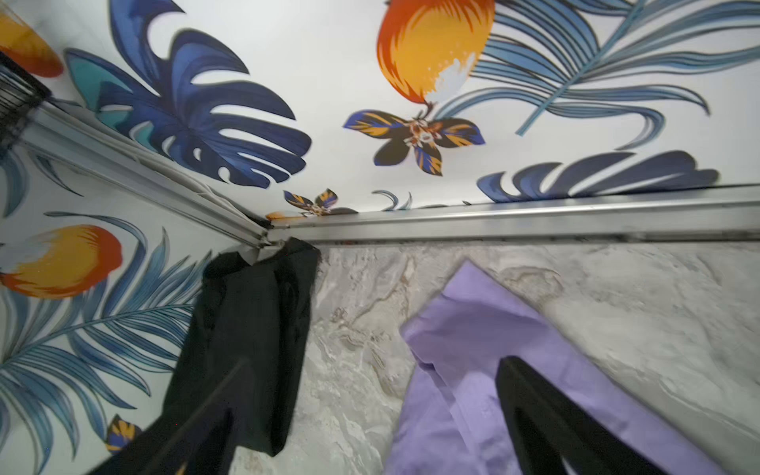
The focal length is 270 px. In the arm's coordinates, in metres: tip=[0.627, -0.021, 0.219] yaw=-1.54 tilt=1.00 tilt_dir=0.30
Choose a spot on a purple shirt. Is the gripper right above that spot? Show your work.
Purple shirt: pixel (464, 349)
Going straight down, the gripper lands at: (454, 370)
Error right in the image ≈ 0.013 m
Error up in the image ≈ 0.018 m
Image right, in the arm's axes = (cos(yaw), sin(yaw)) = (cos(-1.54), sin(-1.54)) = (0.031, -1.000)
Image up, in the arm's axes = (-sin(yaw), cos(yaw)) = (1.000, 0.031)
Move = error right · image right + error up · image up = 0.013 · (0.031, -1.000) + 0.018 · (1.000, 0.031) = (0.018, -0.012) m
Goal = tip + move = (0.627, -0.021) + (0.018, -0.012) = (0.645, -0.033) m
Length of the move = √(0.018² + (-0.012)²) = 0.022 m
Lined up (within 0.02 m)? 0.022 ≥ 0.02, so no
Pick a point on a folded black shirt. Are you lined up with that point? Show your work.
Folded black shirt: pixel (246, 329)
Going straight down, the gripper lands at: (454, 370)
Error right in the image ≈ -0.256 m
Error up in the image ≈ 0.045 m
Image right, in the arm's axes = (cos(yaw), sin(yaw)) = (cos(-1.54), sin(-1.54)) = (0.031, -1.000)
Image up, in the arm's axes = (-sin(yaw), cos(yaw)) = (1.000, 0.031)
Move = error right · image right + error up · image up = -0.256 · (0.031, -1.000) + 0.045 · (1.000, 0.031) = (0.037, 0.257) m
Goal = tip + move = (0.627, -0.021) + (0.037, 0.257) = (0.664, 0.236) m
Length of the move = √(0.037² + 0.257²) = 0.260 m
Lined up (within 0.02 m)? 0.260 ≥ 0.02, so no
